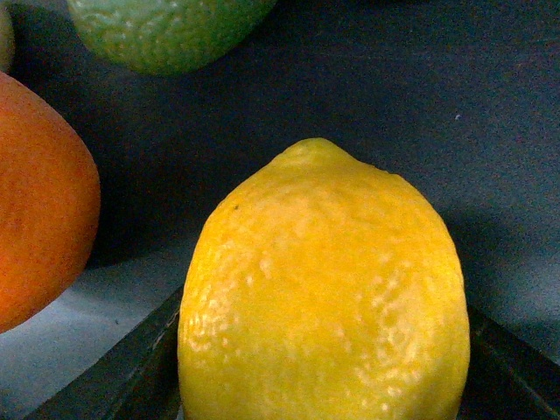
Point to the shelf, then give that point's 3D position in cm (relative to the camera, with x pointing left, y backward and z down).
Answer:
(491, 131), at (-6.4, -10.5, -2.5)

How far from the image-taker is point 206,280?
68mm

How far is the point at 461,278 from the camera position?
0.071 m

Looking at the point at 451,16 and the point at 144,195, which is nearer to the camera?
the point at 451,16

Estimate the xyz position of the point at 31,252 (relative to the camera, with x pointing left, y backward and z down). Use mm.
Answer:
(69, -96, 11)

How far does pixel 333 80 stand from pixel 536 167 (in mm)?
68

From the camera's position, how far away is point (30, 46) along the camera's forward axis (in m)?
0.154

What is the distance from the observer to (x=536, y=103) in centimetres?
10.2

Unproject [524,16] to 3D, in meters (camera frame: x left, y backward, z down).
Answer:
(-0.073, -0.103, -0.059)

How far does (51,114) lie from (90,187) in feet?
0.086

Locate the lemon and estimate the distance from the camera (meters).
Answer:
(325, 297), 0.061 meters

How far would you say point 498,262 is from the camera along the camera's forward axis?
0.104 metres

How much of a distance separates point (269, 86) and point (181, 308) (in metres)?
0.085

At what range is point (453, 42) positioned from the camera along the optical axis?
109 mm

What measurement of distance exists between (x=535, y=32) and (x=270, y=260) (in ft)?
0.350

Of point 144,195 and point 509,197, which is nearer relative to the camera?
point 509,197

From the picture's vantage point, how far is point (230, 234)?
0.227 ft

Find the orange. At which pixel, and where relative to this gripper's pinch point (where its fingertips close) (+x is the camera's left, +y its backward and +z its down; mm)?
(35,202), offset (76, 4, -26)

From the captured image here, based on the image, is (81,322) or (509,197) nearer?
(509,197)

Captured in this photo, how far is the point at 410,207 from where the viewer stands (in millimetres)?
68
